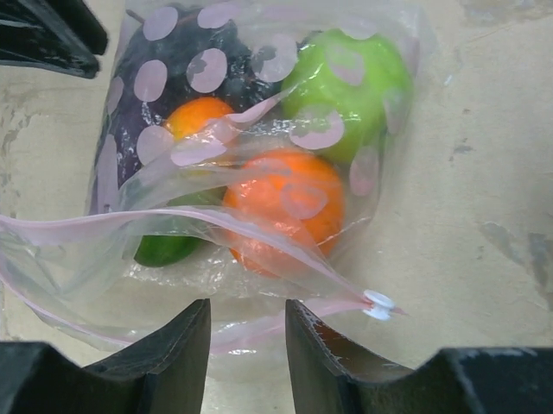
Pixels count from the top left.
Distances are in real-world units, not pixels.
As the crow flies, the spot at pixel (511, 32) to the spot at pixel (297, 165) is 21.2 centimetres.
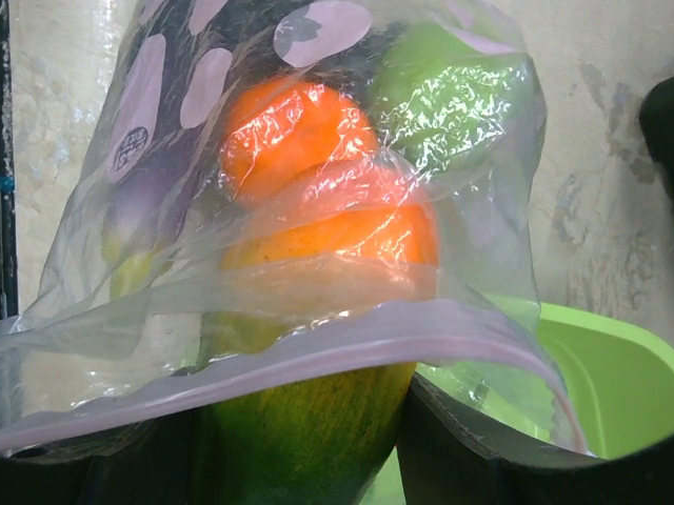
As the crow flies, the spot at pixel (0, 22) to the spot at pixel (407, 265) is 30.1 centimetres.
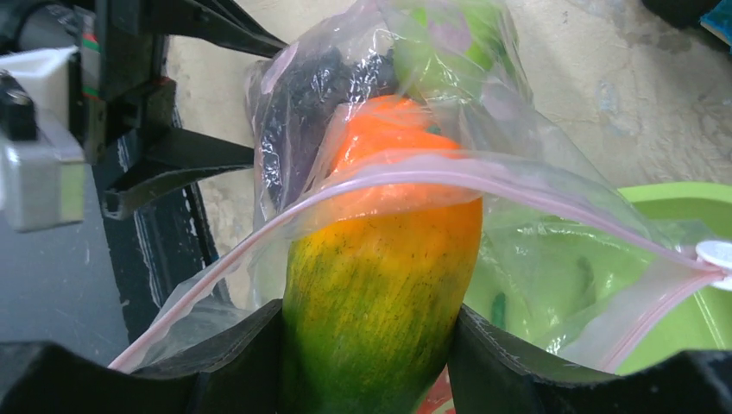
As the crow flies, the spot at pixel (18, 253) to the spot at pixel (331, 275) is 53.4 centimetres.
